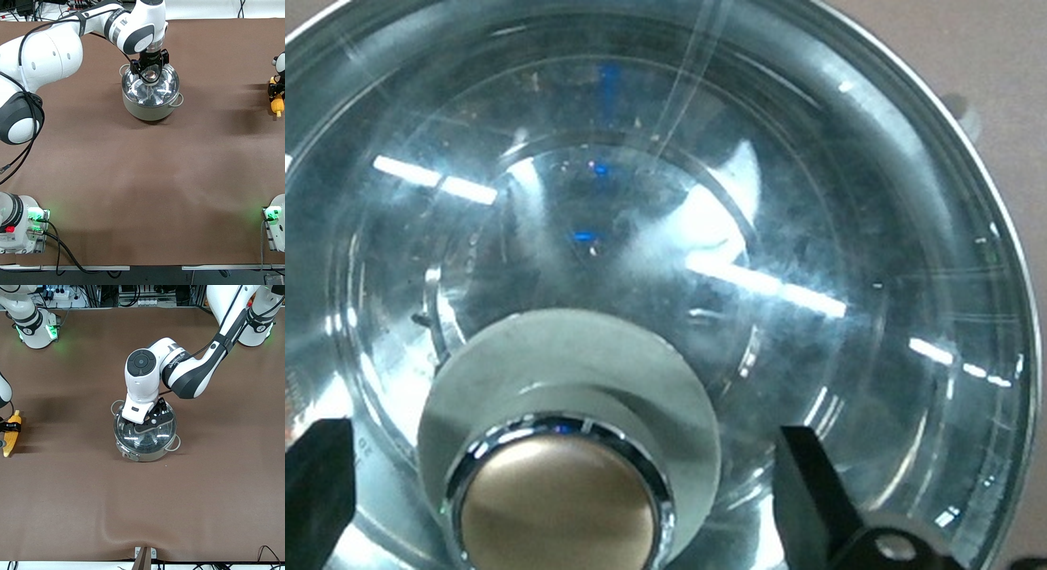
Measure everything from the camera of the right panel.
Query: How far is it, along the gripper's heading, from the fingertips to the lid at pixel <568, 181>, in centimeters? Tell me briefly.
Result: Around 4.6 centimetres to go.
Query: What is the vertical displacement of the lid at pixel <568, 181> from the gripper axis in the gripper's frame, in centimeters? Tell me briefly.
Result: About 6.0 centimetres up.
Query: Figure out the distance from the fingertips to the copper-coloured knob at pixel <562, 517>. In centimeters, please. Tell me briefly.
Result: About 2.7 centimetres from the copper-coloured knob at pixel <562, 517>.
